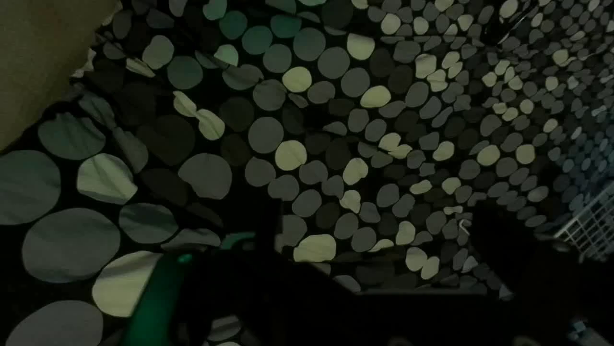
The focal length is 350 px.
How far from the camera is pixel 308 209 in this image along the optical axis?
2.027 feet

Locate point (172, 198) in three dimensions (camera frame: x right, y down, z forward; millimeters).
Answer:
(-196, 34, 503)

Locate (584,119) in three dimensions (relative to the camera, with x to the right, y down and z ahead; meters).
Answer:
(0.572, -0.115, 0.732)

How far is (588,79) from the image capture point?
2.283 feet

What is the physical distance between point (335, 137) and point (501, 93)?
329 millimetres

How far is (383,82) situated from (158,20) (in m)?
0.326

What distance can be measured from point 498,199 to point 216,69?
63.7 centimetres

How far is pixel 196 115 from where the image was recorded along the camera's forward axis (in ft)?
1.619

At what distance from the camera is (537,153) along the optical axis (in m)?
0.732

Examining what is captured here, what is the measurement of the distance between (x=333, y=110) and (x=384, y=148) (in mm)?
131

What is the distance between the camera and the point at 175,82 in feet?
1.560

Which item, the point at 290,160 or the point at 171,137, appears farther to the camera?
the point at 290,160

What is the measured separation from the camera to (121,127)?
1.535ft

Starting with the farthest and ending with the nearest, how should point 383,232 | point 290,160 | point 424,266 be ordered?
1. point 424,266
2. point 383,232
3. point 290,160

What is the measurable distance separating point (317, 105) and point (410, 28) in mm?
181

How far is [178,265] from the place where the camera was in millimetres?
103

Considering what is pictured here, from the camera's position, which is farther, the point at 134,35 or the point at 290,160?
the point at 290,160

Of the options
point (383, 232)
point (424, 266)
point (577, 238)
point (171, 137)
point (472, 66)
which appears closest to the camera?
point (171, 137)

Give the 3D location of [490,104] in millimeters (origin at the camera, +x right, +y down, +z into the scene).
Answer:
(332, -130, 649)

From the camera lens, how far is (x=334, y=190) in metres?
0.624

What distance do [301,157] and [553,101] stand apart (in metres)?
0.510

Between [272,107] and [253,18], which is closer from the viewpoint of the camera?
[253,18]

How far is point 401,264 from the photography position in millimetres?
739
